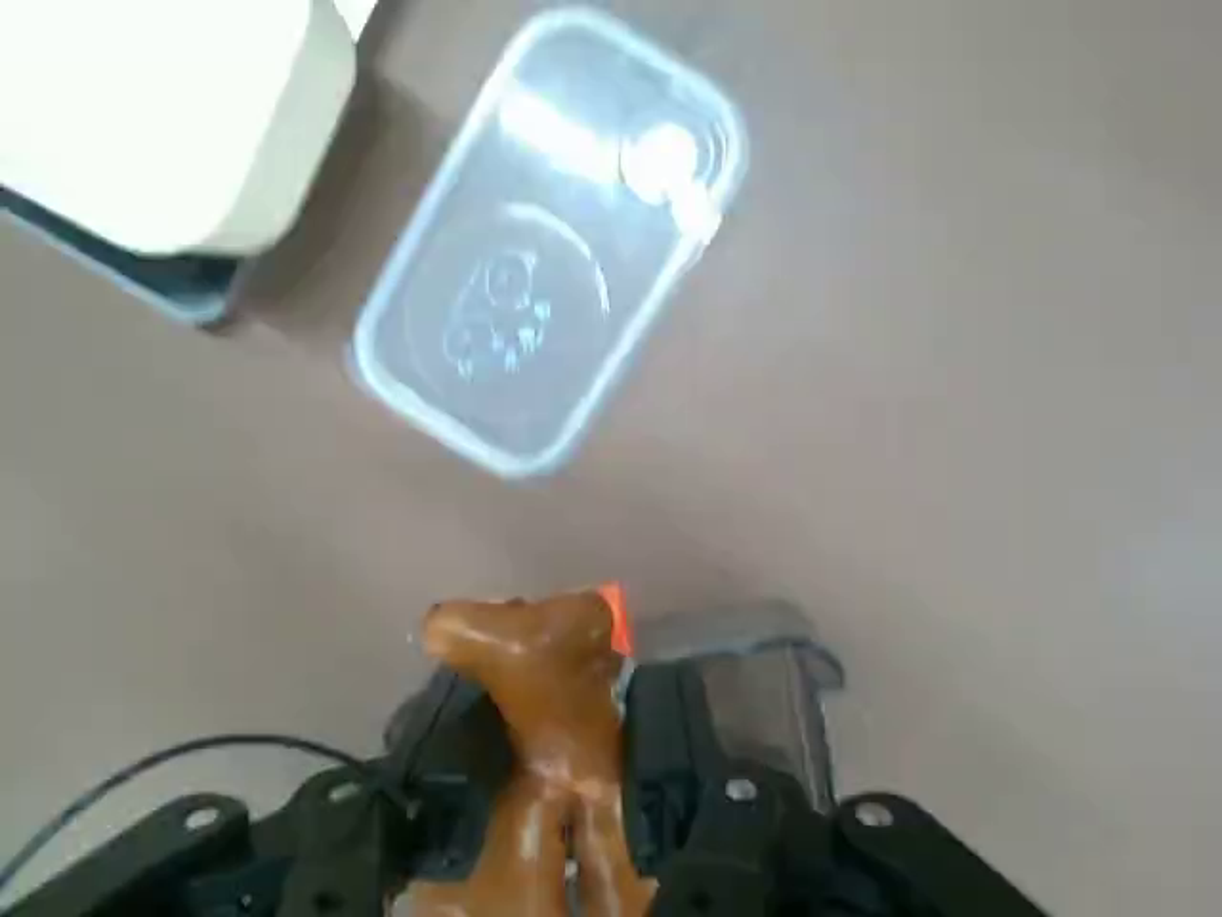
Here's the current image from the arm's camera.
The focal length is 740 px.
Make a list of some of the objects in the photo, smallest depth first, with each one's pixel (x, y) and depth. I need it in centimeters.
- white plastic box: [151, 128], 23.7 cm
- clear plastic container: [592, 169], 31.9 cm
- gray translucent plastic box: [199, 291], 32.6 cm

